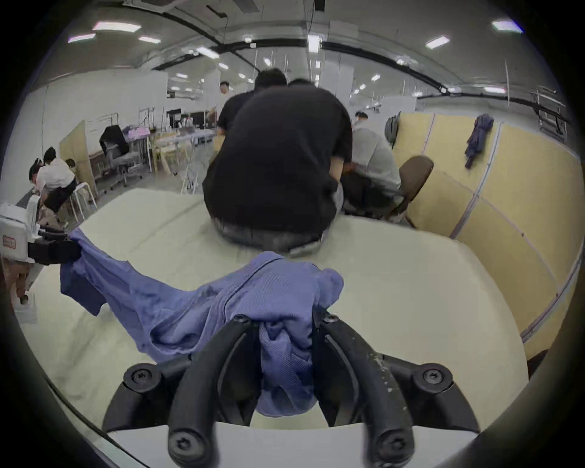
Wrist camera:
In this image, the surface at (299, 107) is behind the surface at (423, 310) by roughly five centimetres.
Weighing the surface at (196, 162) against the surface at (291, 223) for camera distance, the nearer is the surface at (291, 223).
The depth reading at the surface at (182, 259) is thirty-nine centimetres.
